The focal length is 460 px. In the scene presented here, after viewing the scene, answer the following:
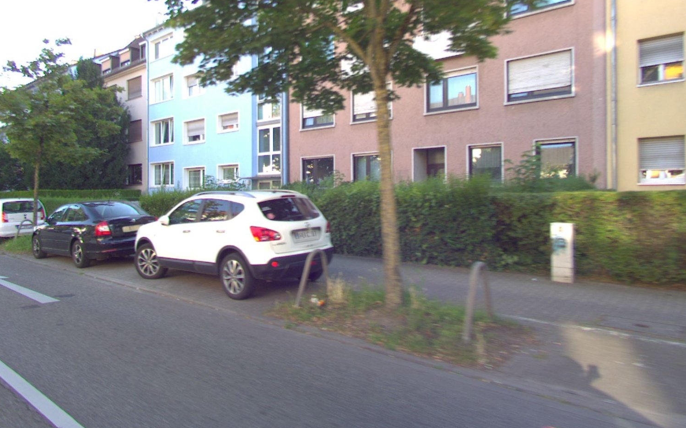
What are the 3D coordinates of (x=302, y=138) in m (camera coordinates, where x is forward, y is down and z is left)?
(21.53, -3.47, 1.92)

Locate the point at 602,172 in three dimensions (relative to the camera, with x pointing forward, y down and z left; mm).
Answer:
(14312, -1213, -7727)

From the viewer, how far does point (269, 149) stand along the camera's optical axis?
77.9 ft

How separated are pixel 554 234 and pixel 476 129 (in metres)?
8.02

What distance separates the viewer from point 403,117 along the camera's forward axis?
18.3 meters

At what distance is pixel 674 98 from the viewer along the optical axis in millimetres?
13096

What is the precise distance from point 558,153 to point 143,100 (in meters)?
26.3

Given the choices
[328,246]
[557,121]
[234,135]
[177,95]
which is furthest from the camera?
[177,95]

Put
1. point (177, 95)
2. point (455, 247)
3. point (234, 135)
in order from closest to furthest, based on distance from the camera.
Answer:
point (455, 247)
point (234, 135)
point (177, 95)

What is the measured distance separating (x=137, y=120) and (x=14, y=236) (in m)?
18.4

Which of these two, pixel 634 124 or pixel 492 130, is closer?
pixel 634 124

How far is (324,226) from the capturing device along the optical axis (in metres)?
7.29

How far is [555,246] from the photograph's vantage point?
30.0ft

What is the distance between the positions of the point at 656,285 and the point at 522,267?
2.02 metres

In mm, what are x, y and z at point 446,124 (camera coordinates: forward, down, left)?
(17186, -3218, -3801)

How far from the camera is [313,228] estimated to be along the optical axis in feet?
23.0

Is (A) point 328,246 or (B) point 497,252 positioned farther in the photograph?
(B) point 497,252

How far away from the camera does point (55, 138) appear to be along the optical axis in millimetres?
14034

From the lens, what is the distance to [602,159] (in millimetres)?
14297

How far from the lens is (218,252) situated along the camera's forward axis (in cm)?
694

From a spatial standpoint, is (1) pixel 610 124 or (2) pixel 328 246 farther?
(1) pixel 610 124

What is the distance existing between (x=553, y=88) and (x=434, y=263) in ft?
28.9

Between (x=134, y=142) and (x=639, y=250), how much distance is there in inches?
1238
